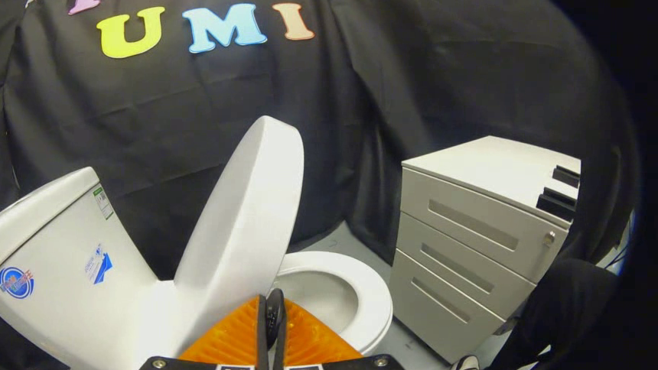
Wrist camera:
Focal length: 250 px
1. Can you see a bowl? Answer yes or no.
Yes
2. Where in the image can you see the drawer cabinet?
(482, 238)
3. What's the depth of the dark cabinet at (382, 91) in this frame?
No dark cabinet in this image
